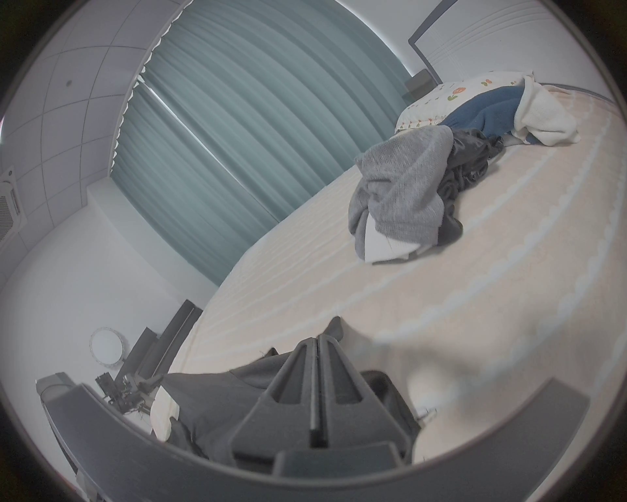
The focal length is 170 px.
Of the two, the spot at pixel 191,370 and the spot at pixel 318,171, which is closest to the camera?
the spot at pixel 191,370

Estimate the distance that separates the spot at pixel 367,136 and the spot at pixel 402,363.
1466 millimetres

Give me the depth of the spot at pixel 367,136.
1138 millimetres

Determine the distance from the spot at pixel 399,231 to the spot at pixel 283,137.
1389 millimetres

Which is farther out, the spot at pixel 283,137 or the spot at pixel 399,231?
the spot at pixel 283,137

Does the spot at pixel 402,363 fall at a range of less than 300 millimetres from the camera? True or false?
true

